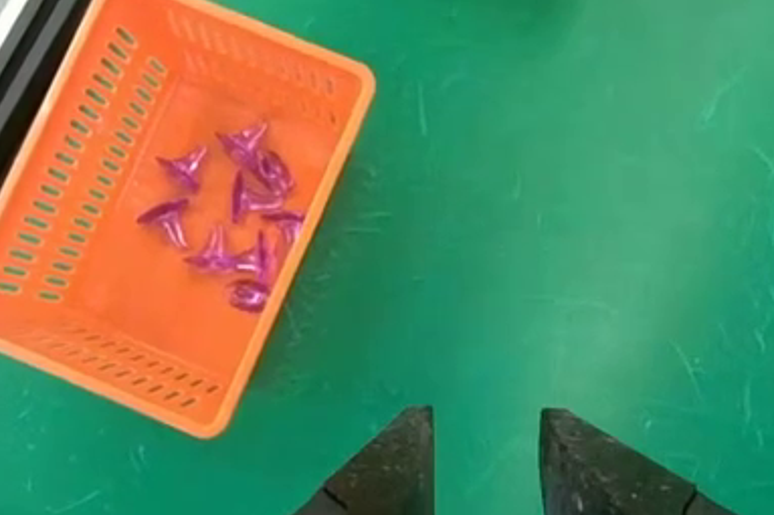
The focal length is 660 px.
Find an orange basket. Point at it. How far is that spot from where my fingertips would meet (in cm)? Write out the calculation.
Where the fingertips would meet: at (490, 436), depth ~ 11.0 cm
Orange basket: at (81, 295), depth ~ 29.3 cm
Ahead = object depth - fingertip depth = 29.3 - 11.0 = 18.3 cm
Right of the fingertips ~ -16.7 cm
Down from the fingertips ~ -3.1 cm
Straight-line distance = sqrt(ahead**2 + right**2 + down**2) = sqrt(18.3**2 + (-16.7)**2 + (-3.1)**2) = 25.0 cm
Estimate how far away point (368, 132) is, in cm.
30.6
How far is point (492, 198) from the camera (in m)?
0.305
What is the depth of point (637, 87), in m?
0.310
